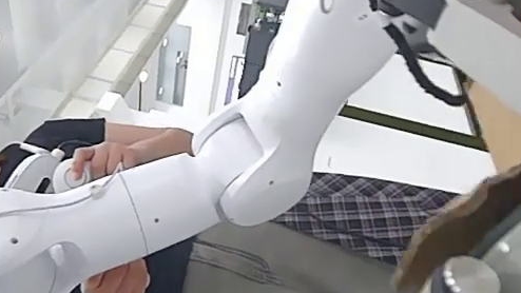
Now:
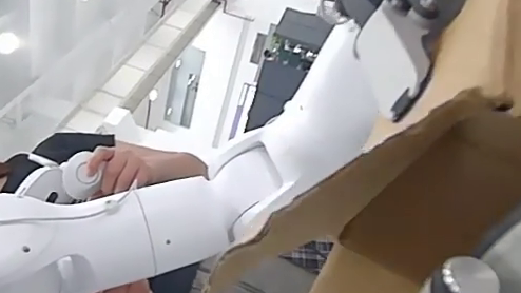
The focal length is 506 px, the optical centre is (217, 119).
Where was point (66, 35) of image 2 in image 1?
[49, 25]
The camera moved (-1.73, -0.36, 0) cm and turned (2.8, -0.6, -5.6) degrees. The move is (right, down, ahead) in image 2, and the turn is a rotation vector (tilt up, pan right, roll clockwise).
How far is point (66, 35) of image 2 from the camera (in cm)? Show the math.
Match in image 1: (49, 25)
Lens distortion: small
With the camera's turn undone = (49, 25) rotated by (-2.8, 0.6, 5.6) degrees = (65, 35)
Shift in x = 65 - 66 = -1 px, too small to triangulate
Depth ≈ 538.8 cm
